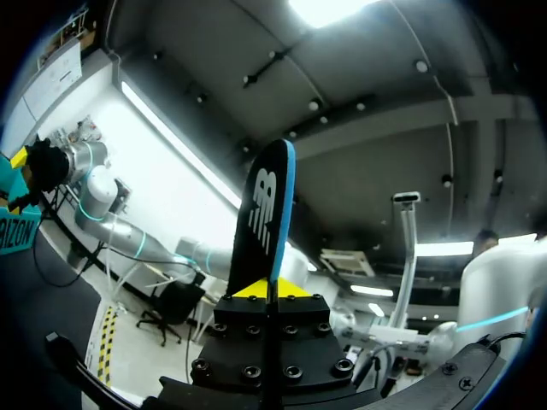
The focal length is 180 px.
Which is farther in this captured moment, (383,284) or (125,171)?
(383,284)

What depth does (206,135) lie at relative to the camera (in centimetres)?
276.4

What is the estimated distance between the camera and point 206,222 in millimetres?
3020

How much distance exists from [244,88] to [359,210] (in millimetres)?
2758

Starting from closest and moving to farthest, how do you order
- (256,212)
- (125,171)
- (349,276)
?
(256,212) → (125,171) → (349,276)

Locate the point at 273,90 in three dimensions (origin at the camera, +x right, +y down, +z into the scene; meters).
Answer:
(-0.028, -1.589, 2.027)

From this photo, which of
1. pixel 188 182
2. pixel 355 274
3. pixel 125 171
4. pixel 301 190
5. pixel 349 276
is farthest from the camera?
pixel 349 276

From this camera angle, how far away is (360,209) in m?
2.977

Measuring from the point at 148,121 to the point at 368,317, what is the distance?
7775 mm

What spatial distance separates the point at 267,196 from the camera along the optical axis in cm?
15.0

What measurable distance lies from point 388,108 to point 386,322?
5880 mm

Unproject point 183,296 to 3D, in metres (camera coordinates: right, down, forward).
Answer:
(-1.049, 0.992, 1.702)

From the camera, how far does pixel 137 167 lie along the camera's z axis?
2256 mm

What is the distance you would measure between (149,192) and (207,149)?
1213mm

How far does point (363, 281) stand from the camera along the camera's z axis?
412.9cm

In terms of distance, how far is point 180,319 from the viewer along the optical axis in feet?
5.469

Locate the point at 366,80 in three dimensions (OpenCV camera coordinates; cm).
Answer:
(98.2, -139.9, 138.9)

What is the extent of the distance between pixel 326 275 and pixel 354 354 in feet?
8.579

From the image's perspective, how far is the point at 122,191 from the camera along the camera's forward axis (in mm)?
1893

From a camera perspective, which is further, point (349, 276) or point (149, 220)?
point (349, 276)

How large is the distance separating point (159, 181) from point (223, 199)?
125.3 cm

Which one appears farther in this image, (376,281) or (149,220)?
(376,281)

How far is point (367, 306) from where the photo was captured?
4799 mm
